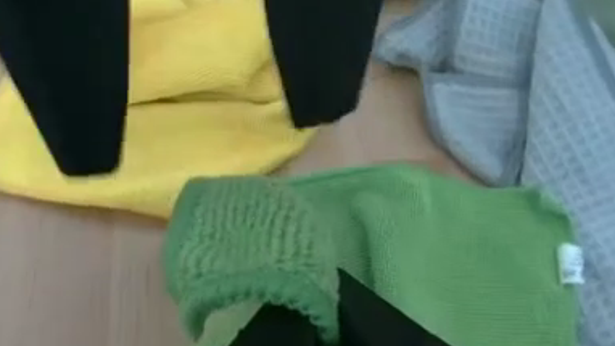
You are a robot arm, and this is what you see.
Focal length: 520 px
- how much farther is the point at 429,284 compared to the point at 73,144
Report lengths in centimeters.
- Something like 15.4 centimetres.
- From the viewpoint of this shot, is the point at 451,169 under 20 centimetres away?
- no
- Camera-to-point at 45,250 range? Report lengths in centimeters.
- That's 24.5 centimetres.
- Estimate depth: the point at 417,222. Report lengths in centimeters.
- 25.6 centimetres, roughly.
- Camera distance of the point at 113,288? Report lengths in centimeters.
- It's 24.1 centimetres away.
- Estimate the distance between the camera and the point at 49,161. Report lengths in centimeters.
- The depth is 26.2 centimetres.
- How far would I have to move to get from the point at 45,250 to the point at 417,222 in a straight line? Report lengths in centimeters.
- About 18.2 centimetres.
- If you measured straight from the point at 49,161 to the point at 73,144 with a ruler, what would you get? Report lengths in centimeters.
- 19.5 centimetres
